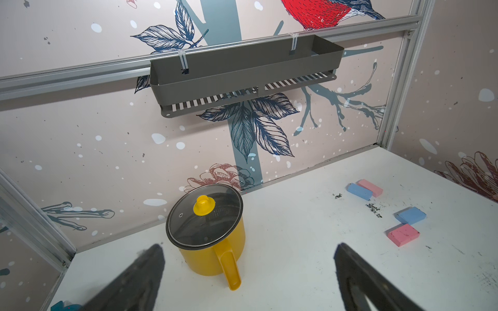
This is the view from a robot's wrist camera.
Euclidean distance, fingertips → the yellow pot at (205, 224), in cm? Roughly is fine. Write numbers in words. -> Twenty-nine centimetres.
